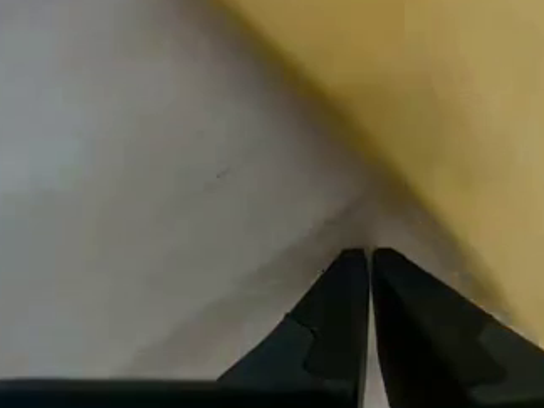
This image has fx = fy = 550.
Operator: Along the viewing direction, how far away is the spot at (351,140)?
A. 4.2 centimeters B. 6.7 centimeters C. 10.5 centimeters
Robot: C
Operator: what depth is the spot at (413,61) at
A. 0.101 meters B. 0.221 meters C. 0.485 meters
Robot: A
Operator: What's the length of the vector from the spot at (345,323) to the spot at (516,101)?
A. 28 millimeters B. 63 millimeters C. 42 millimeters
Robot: B
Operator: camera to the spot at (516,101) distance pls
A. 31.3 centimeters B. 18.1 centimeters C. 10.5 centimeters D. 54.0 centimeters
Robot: C
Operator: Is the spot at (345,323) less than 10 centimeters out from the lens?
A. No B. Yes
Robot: B
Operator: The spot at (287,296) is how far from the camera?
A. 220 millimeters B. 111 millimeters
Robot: B
